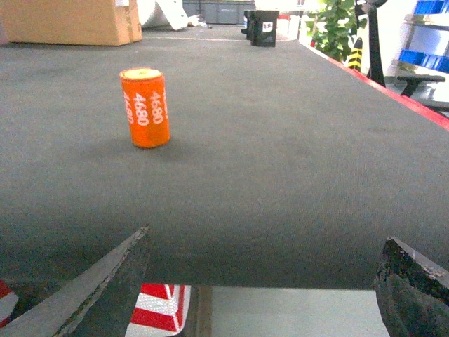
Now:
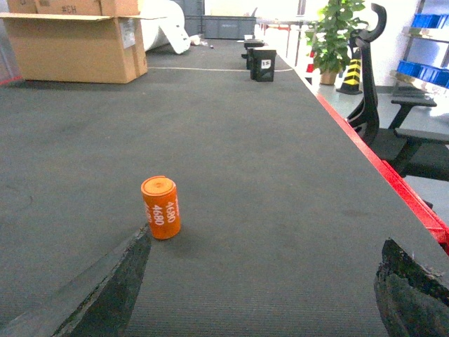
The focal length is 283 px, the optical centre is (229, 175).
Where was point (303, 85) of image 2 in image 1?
[307, 49]
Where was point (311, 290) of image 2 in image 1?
[335, 190]
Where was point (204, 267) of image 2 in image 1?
[198, 170]
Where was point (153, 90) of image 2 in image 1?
[147, 50]
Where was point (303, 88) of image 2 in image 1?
[307, 51]
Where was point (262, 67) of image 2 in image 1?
[264, 30]
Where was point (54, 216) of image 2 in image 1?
[18, 130]
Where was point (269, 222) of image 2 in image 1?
[277, 136]
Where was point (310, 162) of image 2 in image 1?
[320, 96]
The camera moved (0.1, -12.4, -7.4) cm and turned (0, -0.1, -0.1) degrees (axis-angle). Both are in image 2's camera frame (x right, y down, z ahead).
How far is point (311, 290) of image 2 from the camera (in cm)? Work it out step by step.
Same point in image 1: (335, 190)
Lens distortion: small
Without the rotation = (335, 190) rotated by (0, 0.1, 0.1) degrees = (336, 190)
Shift in y = 190 - 290 = -100 px
Pixels from centre = 190 - 175 = 15 px
Depth = (focal length * move down - pixels from centre * move ahead) / shift = (283 * (-12.4) - 15 * (-7.4)) / (-100) = (-3509.2 - (-111)) / (-100) = -3398.2 / (-100) = 34.0 cm
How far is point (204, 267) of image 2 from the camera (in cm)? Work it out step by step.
Same point in image 1: (198, 170)
Lens distortion: small
Without the rotation = (198, 170) rotated by (0, 0.1, 0.1) degrees = (199, 170)
Shift in y = 170 - 267 = -97 px
Pixels from centre = 170 - 175 = -5 px
Depth = (focal length * move down - pixels from centre * move ahead) / shift = (283 * (-12.4) - (-5) * (-7.4)) / (-97) = (-3509.2 - 37) / (-97) = -3546.2 / (-97) = 36.6 cm
